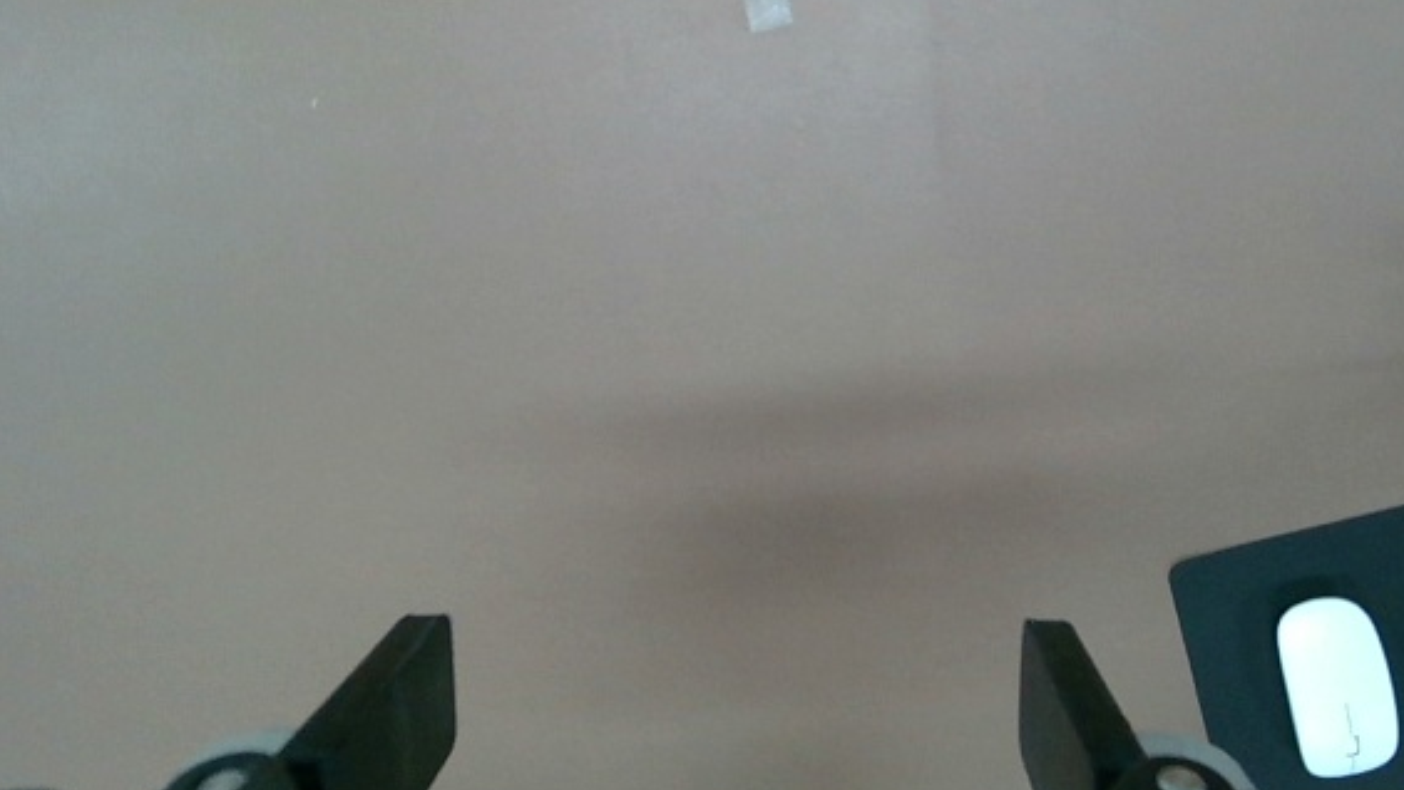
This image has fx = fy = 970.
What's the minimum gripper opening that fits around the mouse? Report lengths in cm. about 6.1 centimeters
